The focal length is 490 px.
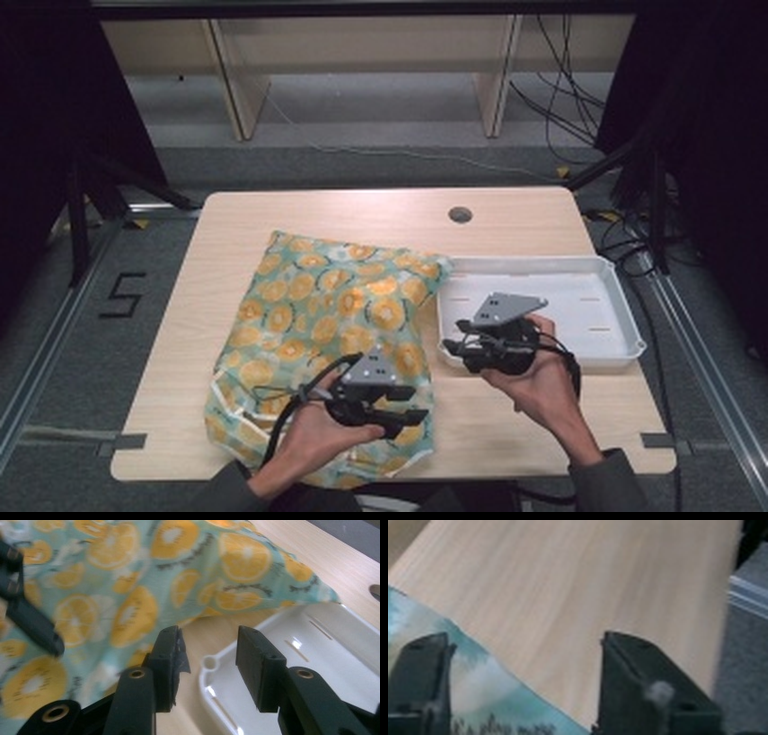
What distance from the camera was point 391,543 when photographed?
0.706 feet

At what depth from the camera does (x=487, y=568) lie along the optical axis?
0.742 ft

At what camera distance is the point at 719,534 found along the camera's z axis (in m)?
0.303

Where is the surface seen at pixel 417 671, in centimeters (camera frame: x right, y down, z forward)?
(-2.7, 0.7, 7.9)

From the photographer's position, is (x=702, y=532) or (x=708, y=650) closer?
(x=708, y=650)

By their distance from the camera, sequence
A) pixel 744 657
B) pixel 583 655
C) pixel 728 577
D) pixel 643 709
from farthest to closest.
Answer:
pixel 744 657 > pixel 728 577 > pixel 583 655 > pixel 643 709

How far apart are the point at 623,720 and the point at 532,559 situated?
0.158 meters

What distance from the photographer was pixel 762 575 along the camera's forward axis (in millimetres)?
1673

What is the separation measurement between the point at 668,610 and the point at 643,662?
15.9 centimetres

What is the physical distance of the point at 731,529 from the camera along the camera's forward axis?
309 millimetres

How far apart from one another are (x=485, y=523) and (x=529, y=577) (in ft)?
0.131

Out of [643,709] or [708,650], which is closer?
[643,709]

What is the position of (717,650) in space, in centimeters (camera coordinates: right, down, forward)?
(6.4, 1.1, 24.3)

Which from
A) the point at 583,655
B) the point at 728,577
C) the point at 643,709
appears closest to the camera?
the point at 643,709

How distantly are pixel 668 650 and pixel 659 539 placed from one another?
7.8 cm

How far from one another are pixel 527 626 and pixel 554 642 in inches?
0.53

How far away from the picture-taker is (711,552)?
289 millimetres

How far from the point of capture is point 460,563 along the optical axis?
0.222m

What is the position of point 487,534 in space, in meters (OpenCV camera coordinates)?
(-0.045, -0.046, 0.239)

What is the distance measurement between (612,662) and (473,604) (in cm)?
12.5

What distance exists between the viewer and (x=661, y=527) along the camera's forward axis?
0.948ft

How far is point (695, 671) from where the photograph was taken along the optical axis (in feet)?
0.753
